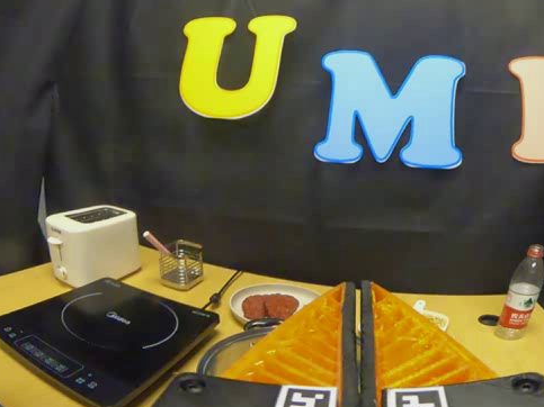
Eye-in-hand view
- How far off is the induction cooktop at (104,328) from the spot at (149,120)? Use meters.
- Roughly 0.726 m.
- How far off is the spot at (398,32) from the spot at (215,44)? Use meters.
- Roughly 0.501 m.
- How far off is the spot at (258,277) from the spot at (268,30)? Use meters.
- Roughly 0.732 m.
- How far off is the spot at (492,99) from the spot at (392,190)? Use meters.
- Roughly 0.358 m.
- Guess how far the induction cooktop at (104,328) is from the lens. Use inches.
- 19.3 in or so.
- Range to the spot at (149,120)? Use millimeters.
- About 1019 mm from the camera.
